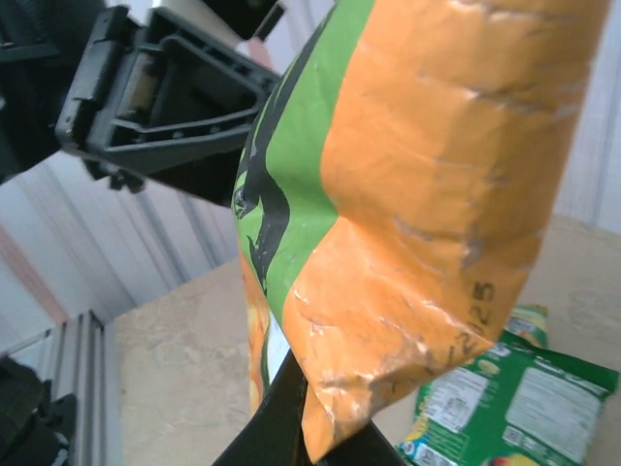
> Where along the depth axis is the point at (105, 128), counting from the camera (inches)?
6.0 in.
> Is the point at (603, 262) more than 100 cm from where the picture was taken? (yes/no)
No.
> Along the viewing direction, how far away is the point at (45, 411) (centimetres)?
50.2 cm.
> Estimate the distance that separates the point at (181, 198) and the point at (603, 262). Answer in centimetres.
68.1 cm.
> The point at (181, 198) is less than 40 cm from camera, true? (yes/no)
No.
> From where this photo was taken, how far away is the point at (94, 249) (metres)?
0.695 m.
